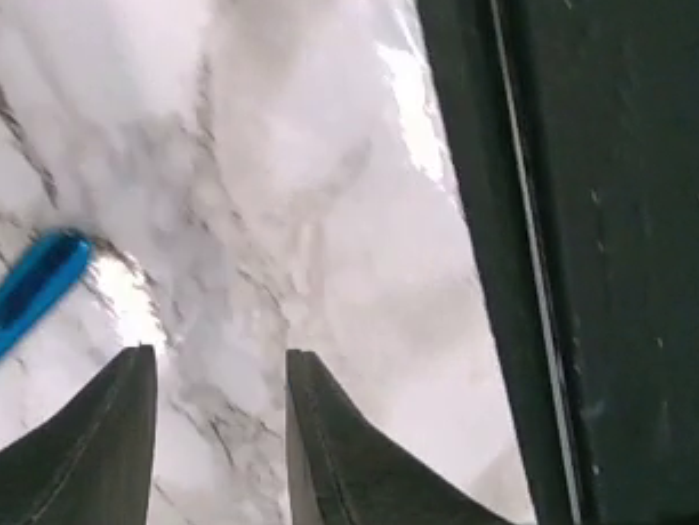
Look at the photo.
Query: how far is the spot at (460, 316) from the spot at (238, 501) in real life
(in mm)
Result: 66 millimeters
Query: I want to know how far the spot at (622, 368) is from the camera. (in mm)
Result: 209 millimeters
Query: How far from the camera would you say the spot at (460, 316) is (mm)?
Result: 197 millimeters
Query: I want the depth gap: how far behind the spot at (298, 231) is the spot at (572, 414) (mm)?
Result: 33 millimeters
